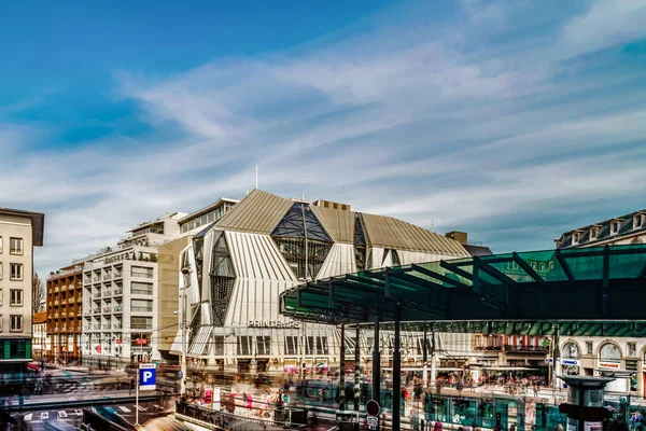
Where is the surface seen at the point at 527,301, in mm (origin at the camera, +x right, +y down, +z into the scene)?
(6568, 2755, 20016)

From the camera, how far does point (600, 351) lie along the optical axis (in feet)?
208

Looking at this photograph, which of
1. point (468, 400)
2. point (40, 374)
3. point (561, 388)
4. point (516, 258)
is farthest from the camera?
point (40, 374)

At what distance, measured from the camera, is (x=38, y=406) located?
152 feet

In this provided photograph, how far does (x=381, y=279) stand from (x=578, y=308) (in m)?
6.36

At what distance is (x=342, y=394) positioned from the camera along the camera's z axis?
32219 millimetres

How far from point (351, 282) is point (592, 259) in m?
8.58

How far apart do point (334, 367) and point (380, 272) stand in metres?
54.2

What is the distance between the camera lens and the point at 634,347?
59.1m

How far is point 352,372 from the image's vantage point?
2657 inches

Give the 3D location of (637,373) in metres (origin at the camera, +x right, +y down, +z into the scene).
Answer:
(29.44, 14.74, 58.12)

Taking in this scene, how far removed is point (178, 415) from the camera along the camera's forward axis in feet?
118

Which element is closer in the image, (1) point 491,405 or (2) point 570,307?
(2) point 570,307

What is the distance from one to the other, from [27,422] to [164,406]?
30.7 feet

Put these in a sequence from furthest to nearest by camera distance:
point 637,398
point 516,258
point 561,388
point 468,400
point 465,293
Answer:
point 561,388
point 637,398
point 468,400
point 465,293
point 516,258

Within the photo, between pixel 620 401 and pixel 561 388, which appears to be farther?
pixel 561 388

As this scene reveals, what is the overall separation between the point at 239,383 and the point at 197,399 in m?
18.8

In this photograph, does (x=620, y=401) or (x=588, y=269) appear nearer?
(x=588, y=269)

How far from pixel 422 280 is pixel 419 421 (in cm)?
827

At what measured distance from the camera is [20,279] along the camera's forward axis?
6103 centimetres

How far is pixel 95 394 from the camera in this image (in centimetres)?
5459

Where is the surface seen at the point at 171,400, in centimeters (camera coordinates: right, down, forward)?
(-1205, 1471, 4953)

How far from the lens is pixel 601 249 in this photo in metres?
17.3
